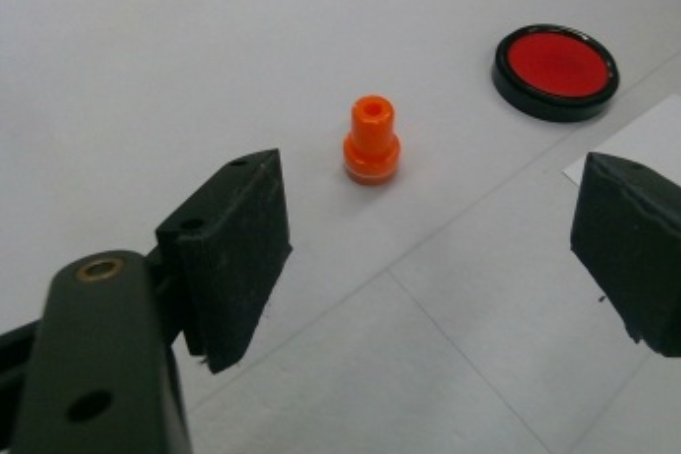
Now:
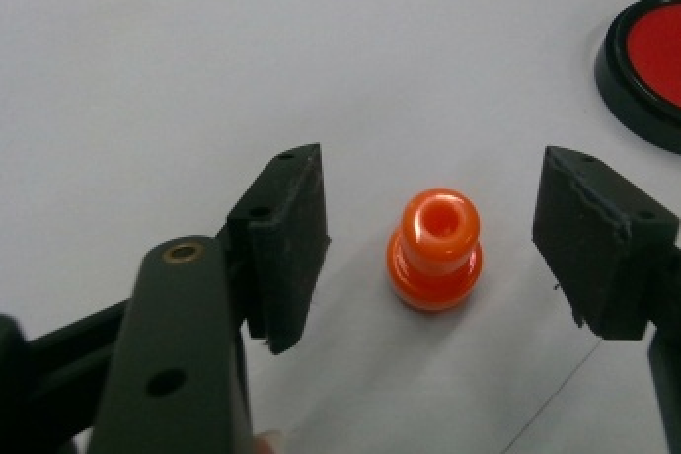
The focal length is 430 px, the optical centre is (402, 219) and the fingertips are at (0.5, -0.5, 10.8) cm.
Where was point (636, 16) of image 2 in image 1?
[510, 40]
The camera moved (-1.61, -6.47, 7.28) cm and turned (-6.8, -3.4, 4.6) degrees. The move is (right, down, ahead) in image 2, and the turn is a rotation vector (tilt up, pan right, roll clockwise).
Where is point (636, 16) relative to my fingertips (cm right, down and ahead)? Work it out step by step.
Same point in image 1: (510, 40)
Lens distortion: small
Without the rotation = (510, 40) rotated by (6.8, 3.4, -4.6) degrees = (527, -37)
Shift in x = 527 - 636 = -109 px
Pixels from centre = 527 - 402 = 125 px
Depth = (focal length * move right - pixels from centre * move ahead) / shift = (430 * (-1.61) - 125 * 7.28) / (-109) = (-692.3 - 910) / (-109) = -1602.3 / (-109) = 14.7 cm
Right of the camera = (x - centre x) * depth / focal length = (636 - 402) * 14.7 / 430 = 8.0 cm
Down from the camera = (y - centre y) * depth / focal length = (16 - 219) * 14.7 / 430 = -6.9 cm
From the fingertips = (right, down, depth) - fingertips = (8.0, -6.9, 14.7) - (0.5, -0.5, 10.8) = (7.5, -6.4, 3.9) cm
Between the fingers? no
